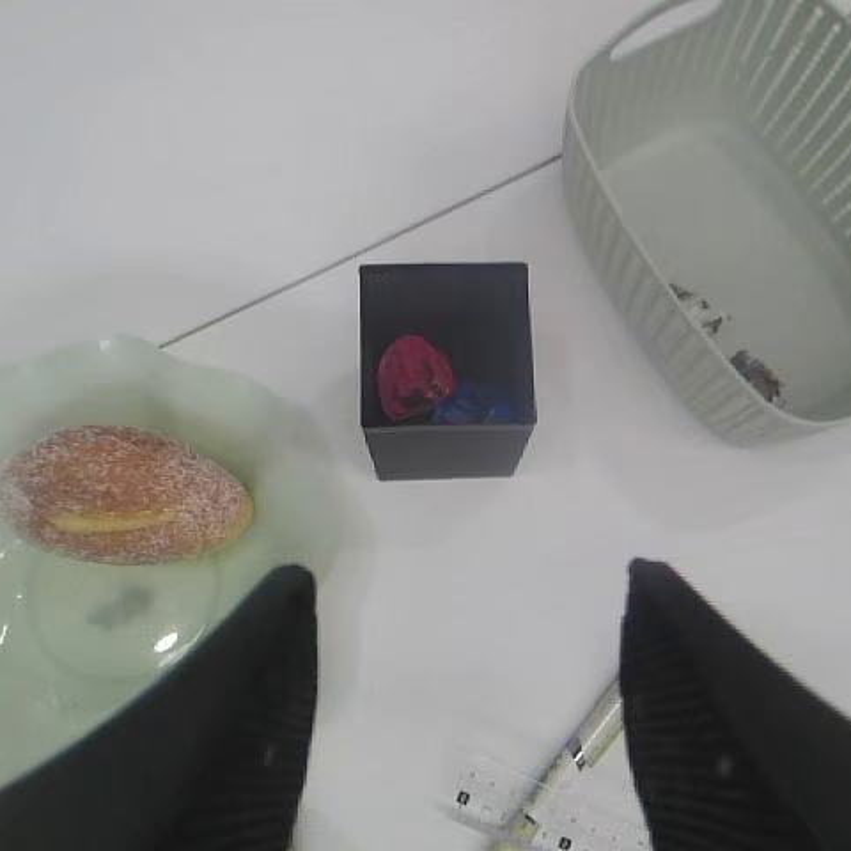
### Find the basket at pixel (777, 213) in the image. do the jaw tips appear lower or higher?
In the image, the jaw tips appear lower than the basket at pixel (777, 213).

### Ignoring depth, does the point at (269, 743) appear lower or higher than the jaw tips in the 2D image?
In the 2D image, the point at (269, 743) appears lower than the jaw tips.

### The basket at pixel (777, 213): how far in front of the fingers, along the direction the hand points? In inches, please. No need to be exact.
Looks like 16 inches.

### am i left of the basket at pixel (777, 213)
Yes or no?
yes

